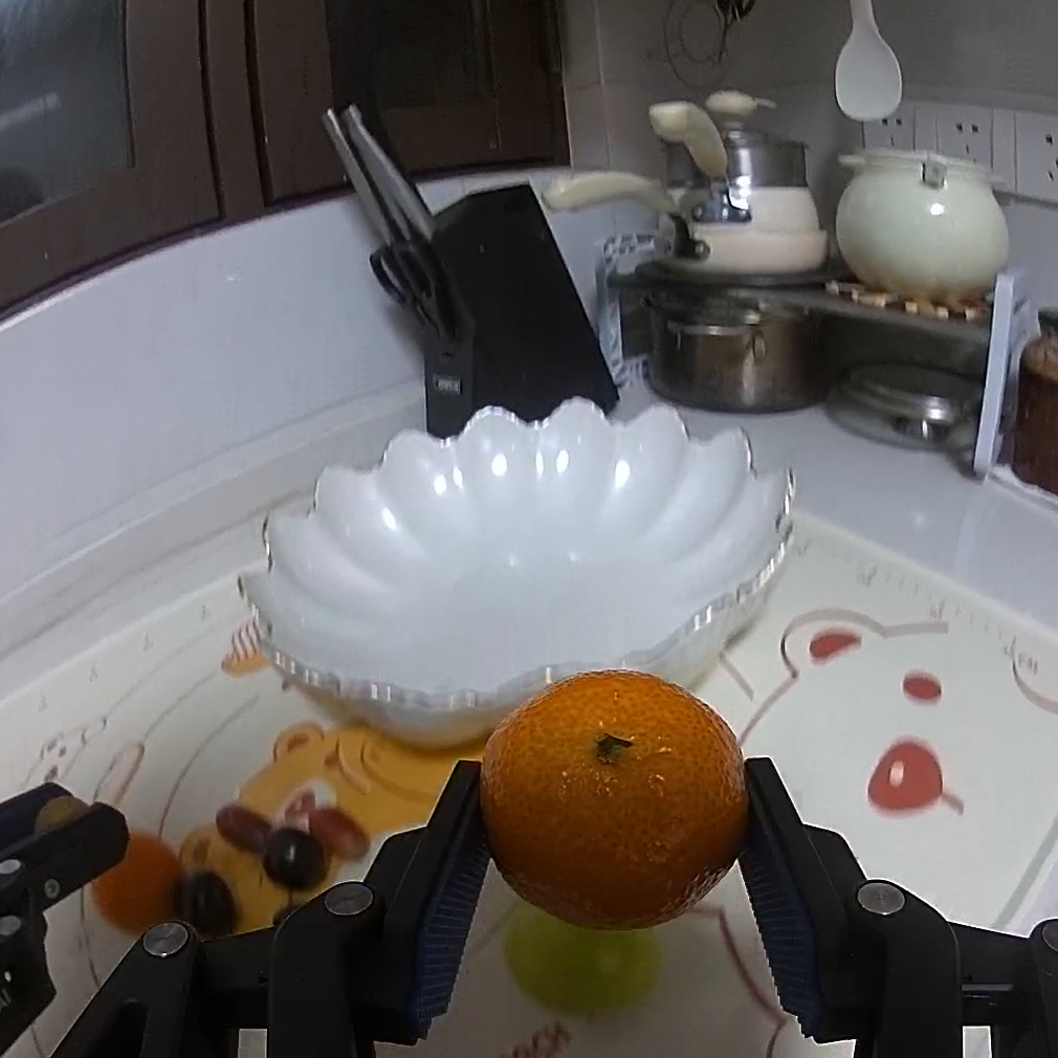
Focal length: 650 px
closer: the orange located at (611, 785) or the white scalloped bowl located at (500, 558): orange
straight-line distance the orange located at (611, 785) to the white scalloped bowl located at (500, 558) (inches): 12.6
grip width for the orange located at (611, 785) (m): 0.042
